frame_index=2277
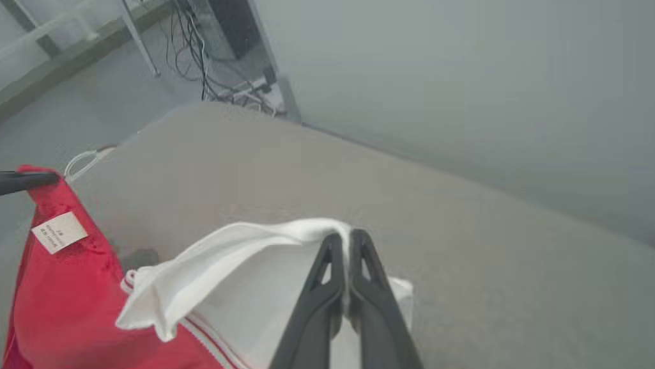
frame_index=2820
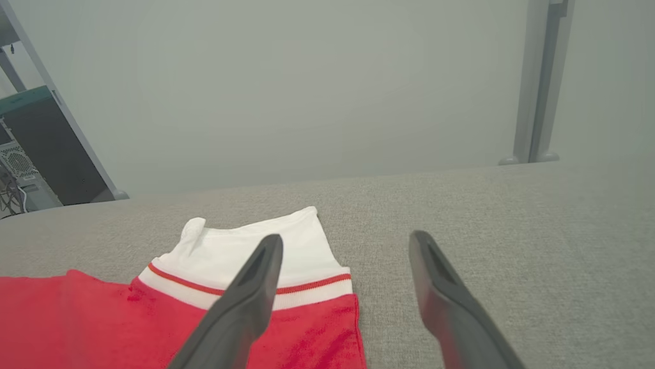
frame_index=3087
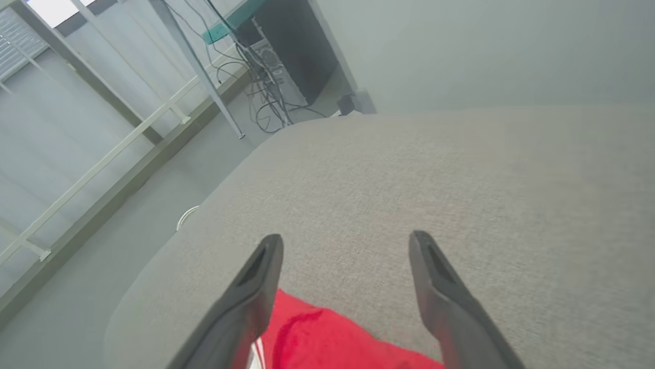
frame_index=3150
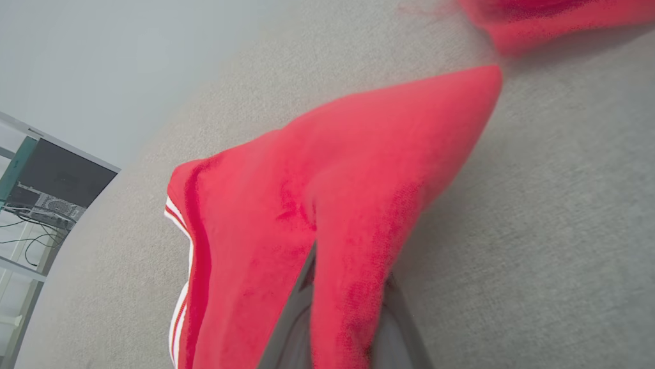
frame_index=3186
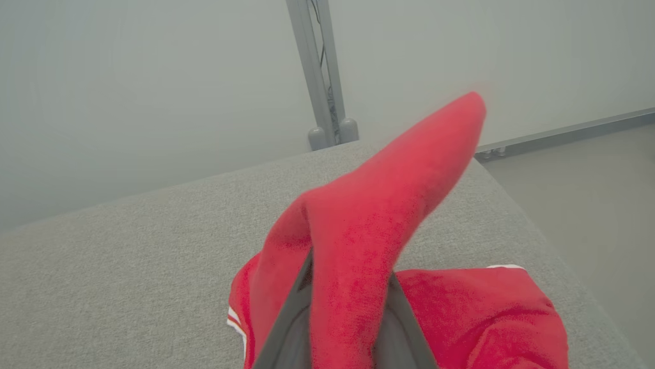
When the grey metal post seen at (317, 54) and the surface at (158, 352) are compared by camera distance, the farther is the grey metal post seen at (317, 54).
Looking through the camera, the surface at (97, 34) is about 524 millimeters away.
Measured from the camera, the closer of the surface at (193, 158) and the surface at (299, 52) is the surface at (299, 52).
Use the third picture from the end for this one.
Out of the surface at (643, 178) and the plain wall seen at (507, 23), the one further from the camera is the plain wall seen at (507, 23).
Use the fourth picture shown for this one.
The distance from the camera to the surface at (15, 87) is 697 millimeters.
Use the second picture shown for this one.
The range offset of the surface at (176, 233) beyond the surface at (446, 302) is 239 millimeters.
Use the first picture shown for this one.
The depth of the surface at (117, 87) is 1736 millimeters.
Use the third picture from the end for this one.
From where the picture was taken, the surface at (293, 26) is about 1307 millimeters away.
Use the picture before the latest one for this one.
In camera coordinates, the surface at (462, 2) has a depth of 170 millimeters.
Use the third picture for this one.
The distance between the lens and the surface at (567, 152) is 248 millimeters.
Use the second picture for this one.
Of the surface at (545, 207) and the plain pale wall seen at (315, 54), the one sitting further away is the plain pale wall seen at (315, 54).
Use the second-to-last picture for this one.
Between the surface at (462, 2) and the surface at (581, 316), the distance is 158 millimeters.
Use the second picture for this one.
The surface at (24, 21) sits 611 millimeters from the camera.
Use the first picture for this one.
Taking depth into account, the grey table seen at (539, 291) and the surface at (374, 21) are 460 millimeters apart.
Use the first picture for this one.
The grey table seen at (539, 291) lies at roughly 293 millimeters from the camera.
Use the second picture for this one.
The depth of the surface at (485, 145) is 589 millimeters.
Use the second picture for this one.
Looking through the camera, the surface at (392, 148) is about 625 millimeters away.
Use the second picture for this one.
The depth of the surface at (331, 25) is 547 millimeters.
